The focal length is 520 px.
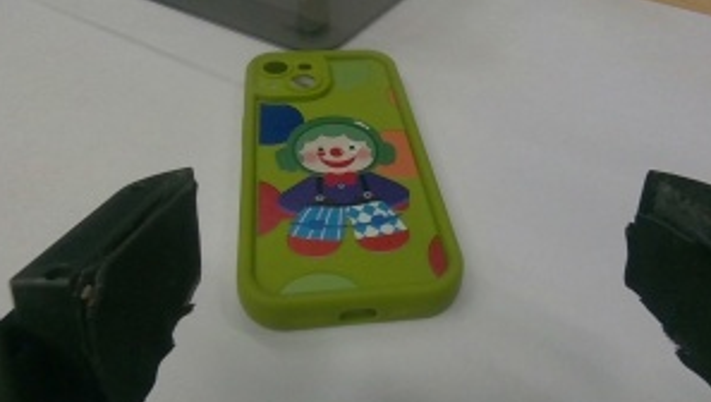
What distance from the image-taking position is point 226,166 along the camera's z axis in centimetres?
22.2

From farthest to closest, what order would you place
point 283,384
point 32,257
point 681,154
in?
point 681,154 > point 32,257 > point 283,384

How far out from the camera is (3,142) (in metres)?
0.227

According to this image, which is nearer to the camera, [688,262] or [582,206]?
[688,262]

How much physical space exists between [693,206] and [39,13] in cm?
35.5

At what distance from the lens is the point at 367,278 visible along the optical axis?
0.171 m

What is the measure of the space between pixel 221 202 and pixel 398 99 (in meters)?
0.093

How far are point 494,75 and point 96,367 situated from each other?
257 millimetres

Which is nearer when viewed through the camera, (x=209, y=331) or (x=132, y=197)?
(x=132, y=197)

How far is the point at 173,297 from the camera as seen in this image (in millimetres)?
80

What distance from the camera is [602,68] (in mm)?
289

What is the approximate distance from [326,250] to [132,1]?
243mm

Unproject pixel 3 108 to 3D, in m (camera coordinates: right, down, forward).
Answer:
(-0.166, -0.044, 0.244)

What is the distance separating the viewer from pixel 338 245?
0.592 feet

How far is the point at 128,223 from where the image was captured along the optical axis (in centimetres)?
7.0

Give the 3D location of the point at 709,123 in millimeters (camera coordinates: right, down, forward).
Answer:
(179, -39, 257)

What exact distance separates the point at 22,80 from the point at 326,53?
0.508 ft

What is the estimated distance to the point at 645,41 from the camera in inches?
12.34

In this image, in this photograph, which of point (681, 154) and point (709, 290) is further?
point (681, 154)

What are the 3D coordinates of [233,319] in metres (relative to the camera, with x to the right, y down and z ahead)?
(-0.040, 0.038, 0.172)

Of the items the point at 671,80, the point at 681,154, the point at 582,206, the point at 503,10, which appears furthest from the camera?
the point at 503,10

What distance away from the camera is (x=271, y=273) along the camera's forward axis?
171mm

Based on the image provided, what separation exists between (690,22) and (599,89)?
123 millimetres
